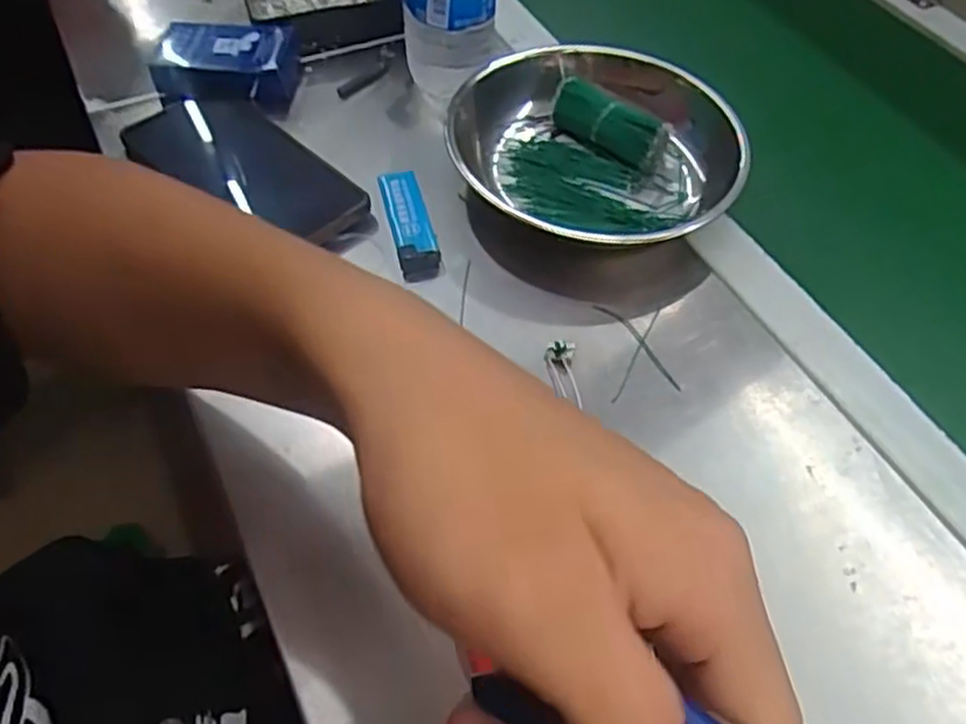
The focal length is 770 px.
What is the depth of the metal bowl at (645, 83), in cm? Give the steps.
Edges: (444, 115), (748, 175)
Actual size ≈ 19.7 cm
Size in the image = √((748 - 444)² + (175 - 115)²) = 310 px
Distance = focal length × actual size / size in the image = 770 × 19.7 / 310 = 48.9 cm
